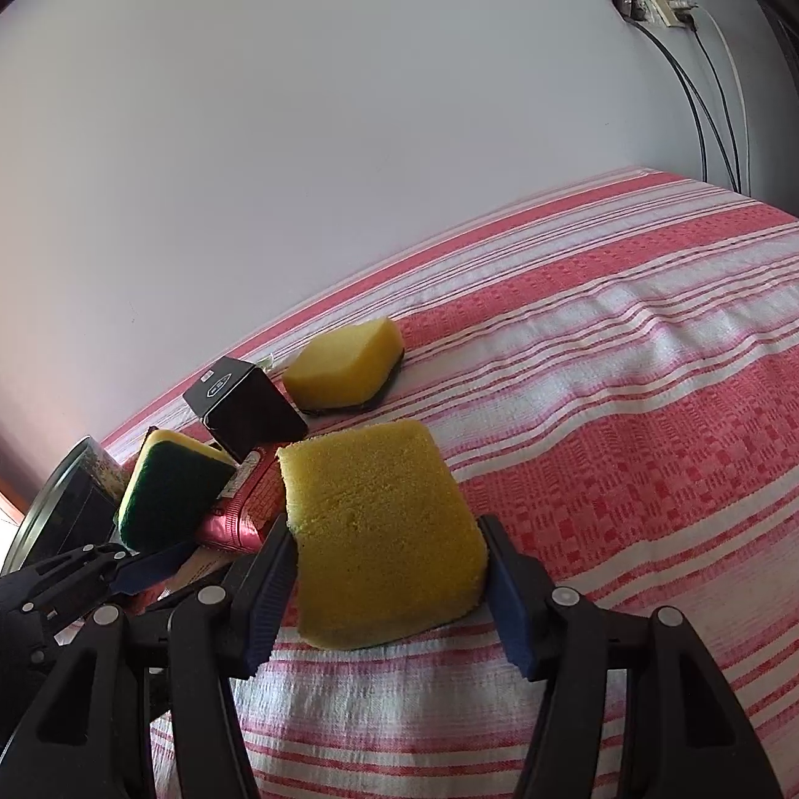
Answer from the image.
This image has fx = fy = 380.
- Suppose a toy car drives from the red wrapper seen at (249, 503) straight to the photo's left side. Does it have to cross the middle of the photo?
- No
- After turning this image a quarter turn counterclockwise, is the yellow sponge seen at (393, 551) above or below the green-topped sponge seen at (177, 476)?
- Above
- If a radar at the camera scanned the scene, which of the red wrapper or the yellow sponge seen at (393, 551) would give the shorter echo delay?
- The yellow sponge
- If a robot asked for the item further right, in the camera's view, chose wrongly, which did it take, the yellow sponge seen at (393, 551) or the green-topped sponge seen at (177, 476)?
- The green-topped sponge
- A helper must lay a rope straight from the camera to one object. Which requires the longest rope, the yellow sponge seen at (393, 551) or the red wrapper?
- The red wrapper
